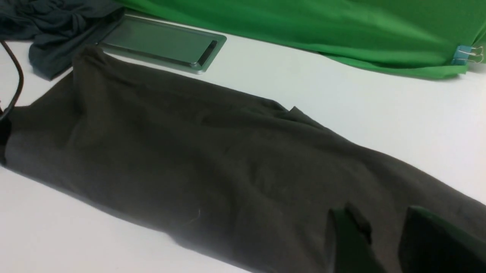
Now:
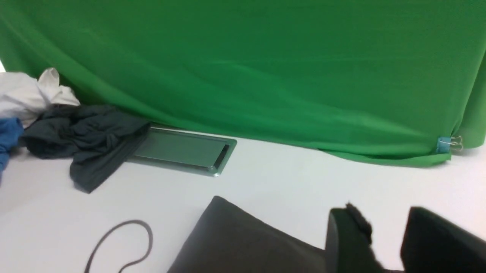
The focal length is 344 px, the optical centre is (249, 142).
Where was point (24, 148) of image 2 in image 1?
out of view
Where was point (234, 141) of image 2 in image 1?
[224, 37]
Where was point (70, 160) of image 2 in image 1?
[30, 43]
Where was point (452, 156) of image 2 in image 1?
[467, 70]
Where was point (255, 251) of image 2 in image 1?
[239, 154]
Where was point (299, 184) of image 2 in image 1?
[294, 88]
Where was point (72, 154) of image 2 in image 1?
[32, 36]
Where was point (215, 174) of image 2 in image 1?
[199, 71]
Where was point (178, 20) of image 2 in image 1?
out of view
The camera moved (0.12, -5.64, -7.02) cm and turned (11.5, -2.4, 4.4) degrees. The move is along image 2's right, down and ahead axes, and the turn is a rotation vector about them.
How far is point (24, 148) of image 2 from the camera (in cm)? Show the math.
In image 1: out of view, so can't triangulate
Depth ≈ 76.7 cm
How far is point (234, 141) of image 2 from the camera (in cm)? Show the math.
In image 1: (224, 37)
Lens distortion: small
Corrected for the turn = (224, 37) rotated by (-11.5, 2.4, -4.4) degrees = (234, 111)
Shift in y = 111 − 141 = -30 px
Pixels from centre = 111 − 142 = -31 px
Depth = (focal length × move down − pixels from centre × move ahead) / shift = (344 × (-5.64) − (-31) × (-7.02)) / (-30) = (-1940.16 − 217.62) / (-30) = -2157.78 / (-30) = 71.9 cm
